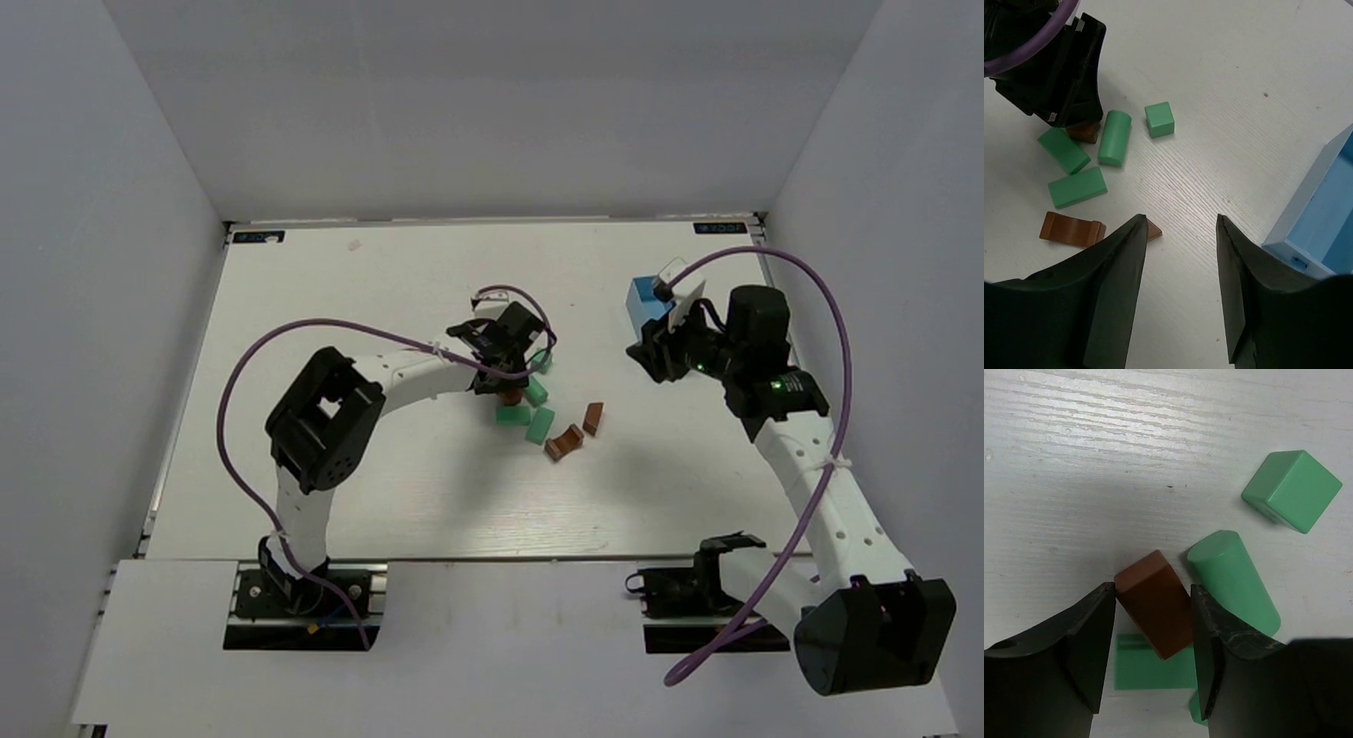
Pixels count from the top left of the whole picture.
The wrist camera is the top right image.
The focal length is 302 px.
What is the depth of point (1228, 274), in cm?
10.2
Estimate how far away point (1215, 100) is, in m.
0.400
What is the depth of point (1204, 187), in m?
0.370
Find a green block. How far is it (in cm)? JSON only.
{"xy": [1077, 187], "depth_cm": 34.3}
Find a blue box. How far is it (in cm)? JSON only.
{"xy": [1341, 202], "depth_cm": 37.9}
